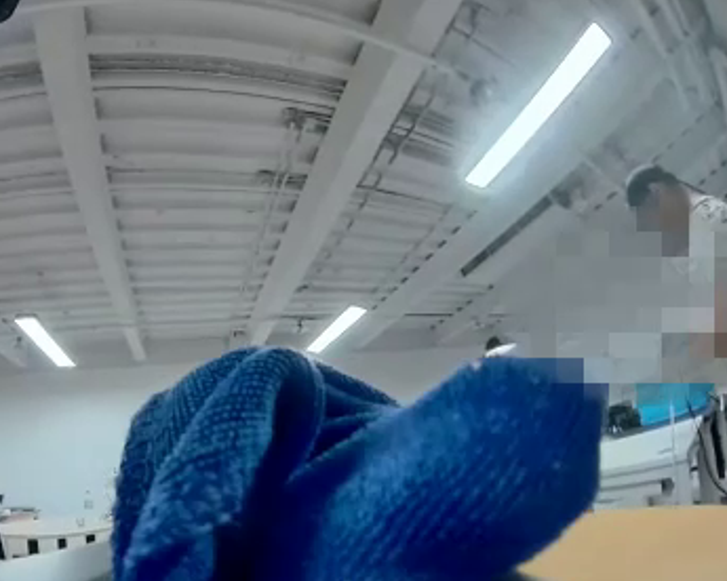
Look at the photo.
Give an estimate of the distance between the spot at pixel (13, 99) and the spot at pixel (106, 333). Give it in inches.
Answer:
109.1 in
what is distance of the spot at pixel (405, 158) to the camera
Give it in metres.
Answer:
2.402 m
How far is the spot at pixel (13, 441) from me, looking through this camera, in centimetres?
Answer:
180.4 cm
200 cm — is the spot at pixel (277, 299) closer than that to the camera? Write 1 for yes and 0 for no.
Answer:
0
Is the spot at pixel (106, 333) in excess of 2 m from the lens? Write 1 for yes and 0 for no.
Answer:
1
